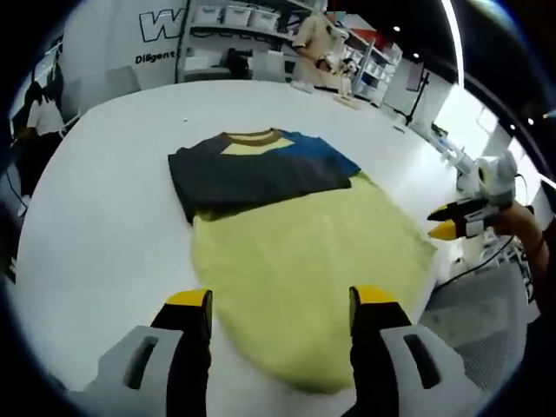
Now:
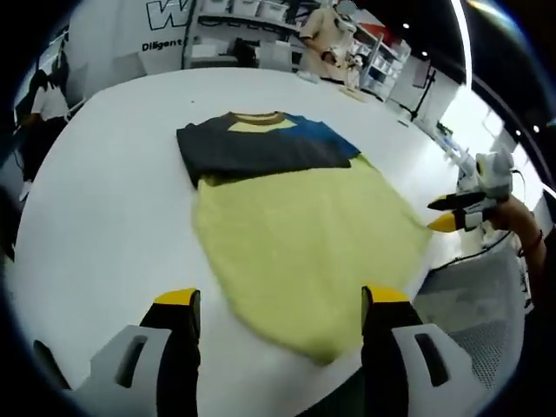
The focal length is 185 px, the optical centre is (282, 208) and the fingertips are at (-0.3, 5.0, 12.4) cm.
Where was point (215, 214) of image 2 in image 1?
[212, 252]
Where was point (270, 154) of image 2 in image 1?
[267, 179]
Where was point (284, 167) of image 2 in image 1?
[282, 193]
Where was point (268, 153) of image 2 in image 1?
[265, 178]
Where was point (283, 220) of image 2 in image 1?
[284, 254]
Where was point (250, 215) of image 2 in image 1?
[249, 251]
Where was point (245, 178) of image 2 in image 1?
[242, 210]
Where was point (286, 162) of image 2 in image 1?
[284, 188]
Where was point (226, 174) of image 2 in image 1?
[222, 207]
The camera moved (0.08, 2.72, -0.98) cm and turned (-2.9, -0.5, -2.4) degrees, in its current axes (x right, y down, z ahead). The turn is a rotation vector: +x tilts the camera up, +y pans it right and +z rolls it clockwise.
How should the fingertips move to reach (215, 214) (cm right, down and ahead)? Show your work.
In image 1: (212, 252)
Lens distortion: too large to triangulate
Depth by eye ≈ 19.4 cm
Right of the camera ≈ -7.4 cm
Down from the camera ≈ 0.6 cm
From the fingertips = (right, down, depth) - fingertips = (-7.4, 0.6, 19.4) - (-0.3, 5.0, 12.4) = (-7.1, -4.4, 7.0) cm
Between the fingers? no
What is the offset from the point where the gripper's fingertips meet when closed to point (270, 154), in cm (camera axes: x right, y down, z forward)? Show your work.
In image 1: (267, 179)
Lens distortion: too large to triangulate
Depth by eye ≈ 28.0 cm
Right of the camera ≈ -1.8 cm
Down from the camera ≈ -8.5 cm
From the fingertips = (right, down, depth) - fingertips = (-1.8, -8.5, 28.0) - (-0.3, 5.0, 12.4) = (-1.5, -13.5, 15.6) cm
Between the fingers? no
